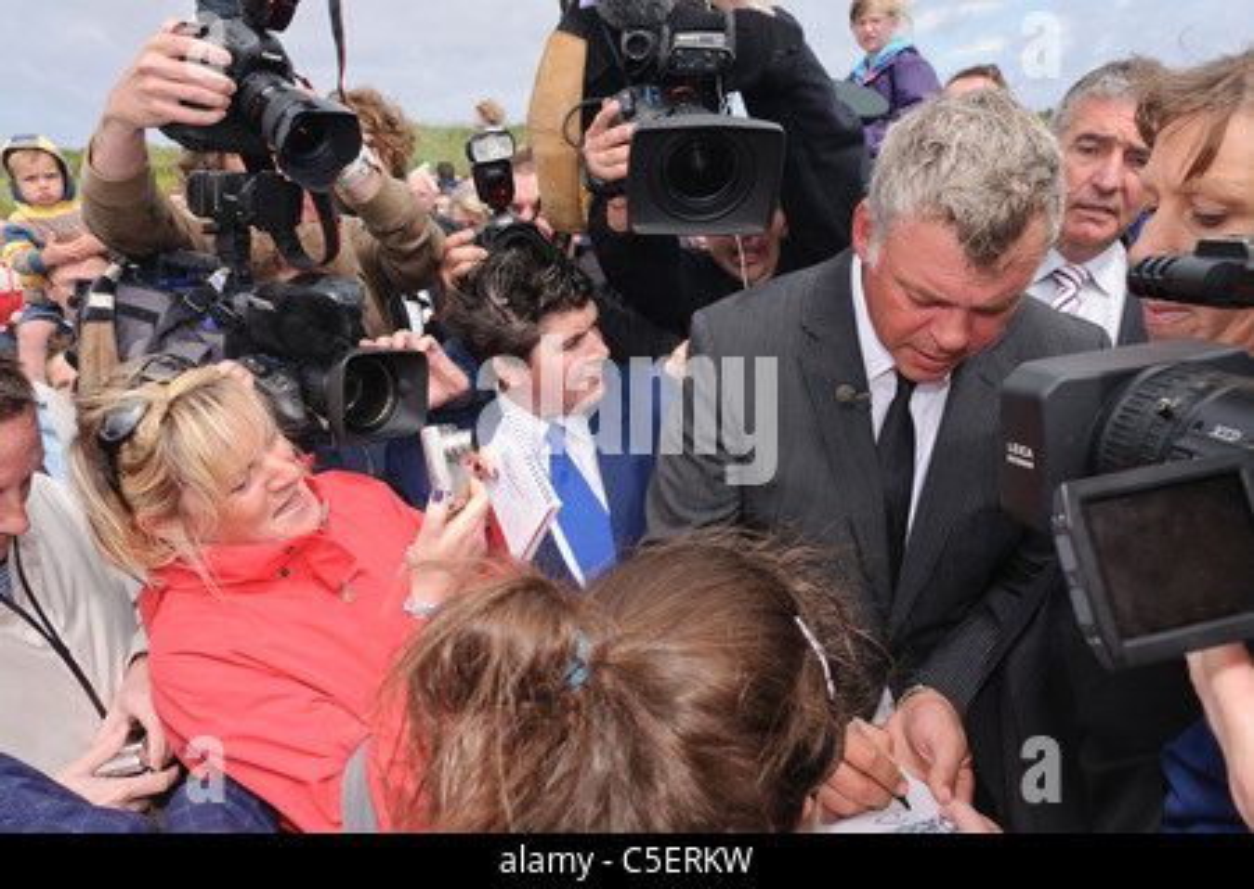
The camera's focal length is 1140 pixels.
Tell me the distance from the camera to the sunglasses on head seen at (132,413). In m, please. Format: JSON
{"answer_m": 1.22}
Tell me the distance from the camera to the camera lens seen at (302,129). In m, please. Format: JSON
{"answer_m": 1.28}
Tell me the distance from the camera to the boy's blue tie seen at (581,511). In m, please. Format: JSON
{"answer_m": 1.62}
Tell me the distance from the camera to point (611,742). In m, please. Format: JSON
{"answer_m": 0.79}
